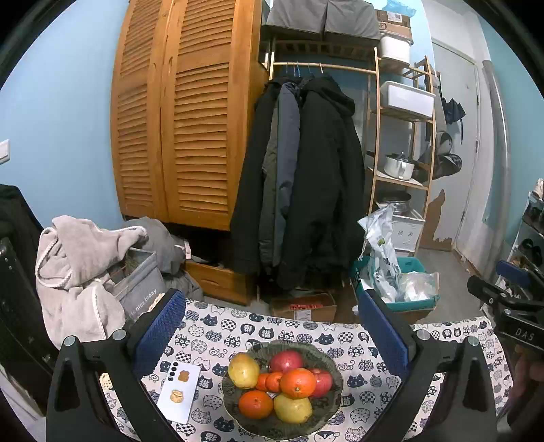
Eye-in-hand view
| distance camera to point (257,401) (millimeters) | 289 |
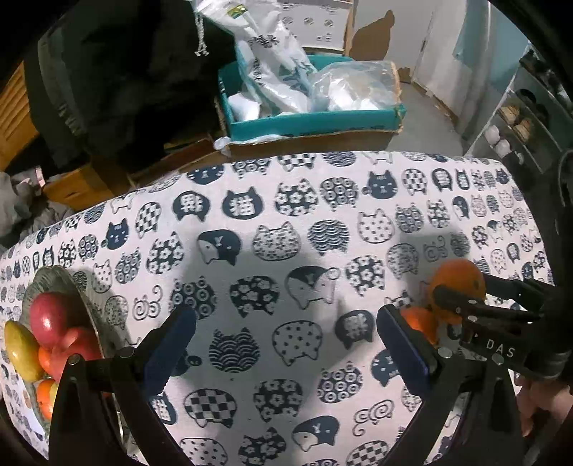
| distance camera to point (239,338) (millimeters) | 152 |
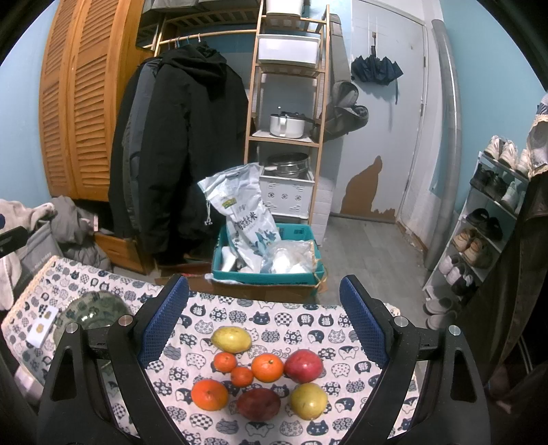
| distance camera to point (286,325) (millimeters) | 443 |
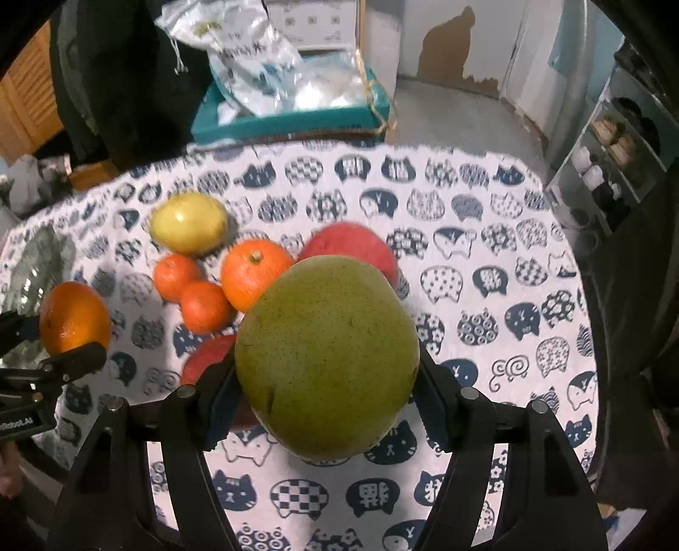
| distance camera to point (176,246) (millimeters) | 203 |
